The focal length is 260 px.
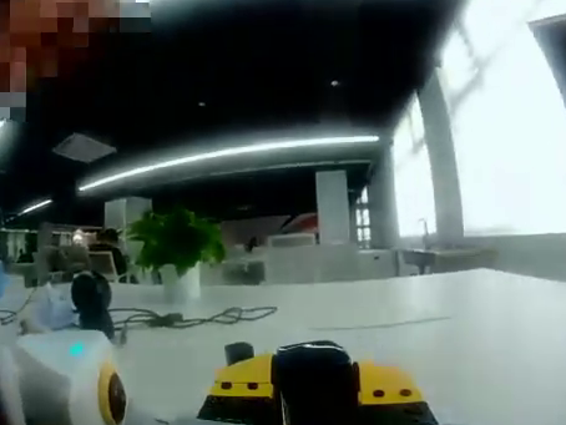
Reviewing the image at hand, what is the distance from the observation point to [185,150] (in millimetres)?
4061

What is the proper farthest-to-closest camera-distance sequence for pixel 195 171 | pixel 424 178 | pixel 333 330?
pixel 195 171, pixel 424 178, pixel 333 330

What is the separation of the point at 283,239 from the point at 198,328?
5.729 feet

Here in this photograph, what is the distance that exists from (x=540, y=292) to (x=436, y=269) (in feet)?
3.505

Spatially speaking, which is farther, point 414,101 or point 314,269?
point 414,101

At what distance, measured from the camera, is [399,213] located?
12.333 ft

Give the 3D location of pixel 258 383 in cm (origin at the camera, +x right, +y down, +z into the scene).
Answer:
(-1.1, 5.8, 7.7)

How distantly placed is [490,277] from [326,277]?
849mm

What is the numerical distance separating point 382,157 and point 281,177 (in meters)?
2.124

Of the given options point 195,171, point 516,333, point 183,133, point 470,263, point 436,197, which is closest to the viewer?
point 516,333

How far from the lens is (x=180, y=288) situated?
0.806 meters

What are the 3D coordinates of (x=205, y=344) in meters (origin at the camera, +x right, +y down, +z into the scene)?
(-0.151, 0.235, 0.425)

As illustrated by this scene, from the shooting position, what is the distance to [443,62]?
73.93 inches

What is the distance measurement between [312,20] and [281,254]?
1966 millimetres

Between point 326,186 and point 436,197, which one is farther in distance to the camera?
point 326,186

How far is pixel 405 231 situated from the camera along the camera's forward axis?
3475 mm

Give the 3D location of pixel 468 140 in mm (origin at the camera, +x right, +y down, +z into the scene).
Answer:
(1433, -620, 1664)

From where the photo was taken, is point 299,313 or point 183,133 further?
point 183,133

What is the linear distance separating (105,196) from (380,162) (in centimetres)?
549.0

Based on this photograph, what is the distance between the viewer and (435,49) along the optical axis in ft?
6.462

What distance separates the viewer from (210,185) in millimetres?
5392

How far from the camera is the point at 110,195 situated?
14.849ft

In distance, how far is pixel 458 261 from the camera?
1.406 metres
